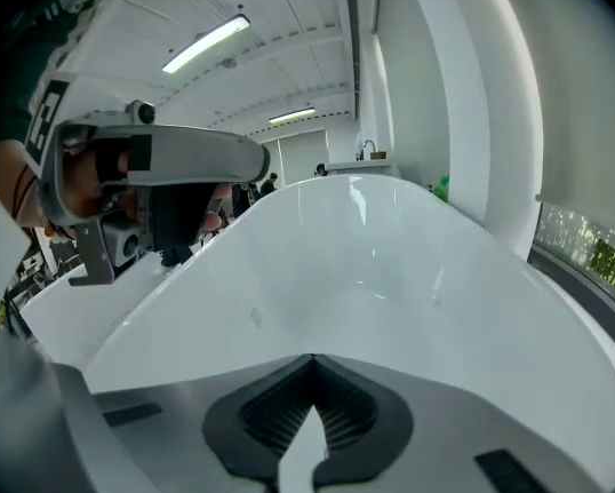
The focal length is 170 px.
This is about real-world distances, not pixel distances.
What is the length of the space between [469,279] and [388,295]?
0.45m

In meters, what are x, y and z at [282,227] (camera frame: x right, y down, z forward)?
(-0.106, -0.084, 0.745)

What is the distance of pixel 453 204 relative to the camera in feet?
1.39

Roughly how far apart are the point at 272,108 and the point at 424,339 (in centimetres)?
459.5

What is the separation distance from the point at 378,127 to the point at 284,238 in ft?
5.75

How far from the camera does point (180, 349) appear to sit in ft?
0.76

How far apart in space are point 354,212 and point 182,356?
0.81 metres

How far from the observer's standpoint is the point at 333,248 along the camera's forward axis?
32.32 inches

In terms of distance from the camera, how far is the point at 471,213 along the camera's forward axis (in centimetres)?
33.6

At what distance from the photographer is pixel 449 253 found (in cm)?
34.7

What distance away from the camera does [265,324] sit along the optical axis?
0.50 meters

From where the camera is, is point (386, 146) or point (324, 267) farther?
point (386, 146)

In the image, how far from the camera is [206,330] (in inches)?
11.86

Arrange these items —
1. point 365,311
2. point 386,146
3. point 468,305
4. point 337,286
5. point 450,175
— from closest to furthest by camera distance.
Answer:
point 468,305, point 450,175, point 365,311, point 337,286, point 386,146

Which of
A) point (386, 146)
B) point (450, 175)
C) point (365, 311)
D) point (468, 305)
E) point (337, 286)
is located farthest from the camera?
point (386, 146)

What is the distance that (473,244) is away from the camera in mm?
262

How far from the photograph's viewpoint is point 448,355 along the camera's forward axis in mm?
258

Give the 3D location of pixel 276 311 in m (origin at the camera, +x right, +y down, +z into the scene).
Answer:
(-0.113, 0.228, 0.577)

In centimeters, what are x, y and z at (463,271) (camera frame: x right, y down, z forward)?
(33.1, 4.6, 28.3)

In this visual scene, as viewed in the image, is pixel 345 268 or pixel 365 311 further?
pixel 345 268

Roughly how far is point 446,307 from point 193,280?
55.9cm

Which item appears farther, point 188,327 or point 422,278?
point 422,278

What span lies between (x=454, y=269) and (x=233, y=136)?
455 millimetres
